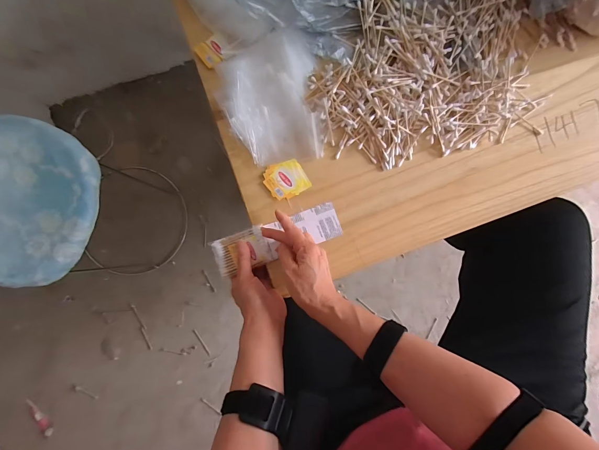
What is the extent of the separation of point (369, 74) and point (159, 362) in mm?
956

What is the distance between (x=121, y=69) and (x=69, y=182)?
0.62 m

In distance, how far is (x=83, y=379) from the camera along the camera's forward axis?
0.88 meters

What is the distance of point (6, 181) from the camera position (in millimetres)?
511

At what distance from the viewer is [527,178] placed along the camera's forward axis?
444mm

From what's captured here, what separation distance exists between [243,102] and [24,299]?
925 millimetres

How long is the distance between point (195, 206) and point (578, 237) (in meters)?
0.90

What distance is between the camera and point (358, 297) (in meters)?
0.91

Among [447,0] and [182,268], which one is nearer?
[447,0]

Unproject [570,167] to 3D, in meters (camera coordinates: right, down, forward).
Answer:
(0.409, -0.086, 0.442)

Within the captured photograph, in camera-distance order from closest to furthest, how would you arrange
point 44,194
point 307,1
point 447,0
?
point 307,1 → point 447,0 → point 44,194

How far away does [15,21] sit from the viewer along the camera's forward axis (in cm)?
73.8

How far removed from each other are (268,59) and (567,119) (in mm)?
467

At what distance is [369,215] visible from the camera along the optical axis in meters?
0.44

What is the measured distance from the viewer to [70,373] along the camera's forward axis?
2.832ft

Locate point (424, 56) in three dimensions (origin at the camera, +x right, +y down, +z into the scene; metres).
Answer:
(0.185, -0.249, 0.436)

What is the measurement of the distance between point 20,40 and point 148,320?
0.82m

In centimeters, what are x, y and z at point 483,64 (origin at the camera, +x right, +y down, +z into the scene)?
(27.8, -24.2, 44.3)

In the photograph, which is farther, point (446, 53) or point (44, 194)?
point (44, 194)

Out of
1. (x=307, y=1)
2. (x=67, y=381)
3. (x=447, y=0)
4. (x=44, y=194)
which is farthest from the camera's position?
(x=67, y=381)

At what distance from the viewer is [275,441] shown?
29.8 centimetres

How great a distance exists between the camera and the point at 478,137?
0.45 metres

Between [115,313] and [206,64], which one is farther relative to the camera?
[115,313]
